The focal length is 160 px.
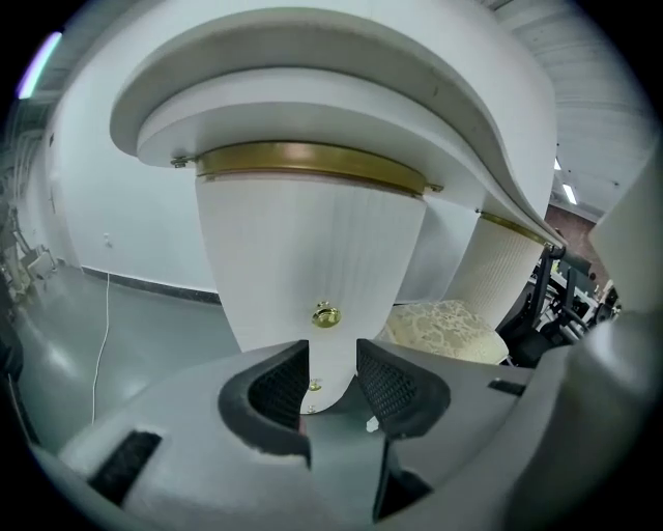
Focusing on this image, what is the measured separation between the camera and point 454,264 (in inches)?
33.99

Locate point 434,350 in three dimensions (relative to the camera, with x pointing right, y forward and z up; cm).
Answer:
(23.1, 28.4, -19.2)

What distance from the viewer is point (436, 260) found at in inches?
32.89

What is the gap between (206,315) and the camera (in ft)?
2.67

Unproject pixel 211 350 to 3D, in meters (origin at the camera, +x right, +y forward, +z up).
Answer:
(-0.625, 0.641, -0.452)

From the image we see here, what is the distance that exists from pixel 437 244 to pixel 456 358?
695 mm

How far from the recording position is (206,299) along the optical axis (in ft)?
2.91

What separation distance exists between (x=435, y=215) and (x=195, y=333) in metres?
1.47

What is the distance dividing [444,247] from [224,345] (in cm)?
135.3

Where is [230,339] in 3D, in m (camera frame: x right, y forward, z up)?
(-0.552, 0.723, -0.416)

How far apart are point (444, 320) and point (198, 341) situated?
3.661 ft

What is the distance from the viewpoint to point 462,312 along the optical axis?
0.39 m

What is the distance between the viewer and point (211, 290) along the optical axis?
0.87 m

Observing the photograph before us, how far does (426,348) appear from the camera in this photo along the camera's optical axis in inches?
11.35

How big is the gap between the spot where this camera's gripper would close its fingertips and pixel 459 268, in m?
0.68

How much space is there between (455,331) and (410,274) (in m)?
0.57

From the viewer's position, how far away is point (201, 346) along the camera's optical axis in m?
0.63

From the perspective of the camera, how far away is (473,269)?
1.492ft

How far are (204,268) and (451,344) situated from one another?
115.4 centimetres
